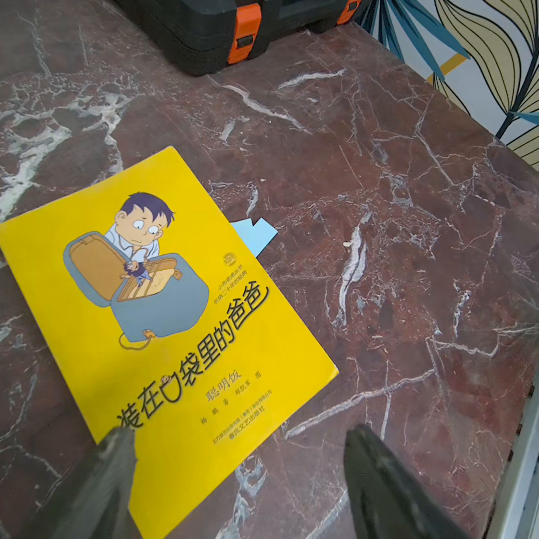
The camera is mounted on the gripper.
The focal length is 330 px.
Q1. Distance of the yellow cover at (192, 358) from the lens?
(A) 12 inches
(B) 9 inches
A1. B

Q2. If the gripper were to line up with the yellow cover at (192, 358), would it shift left or right?
(A) right
(B) left
A2. B

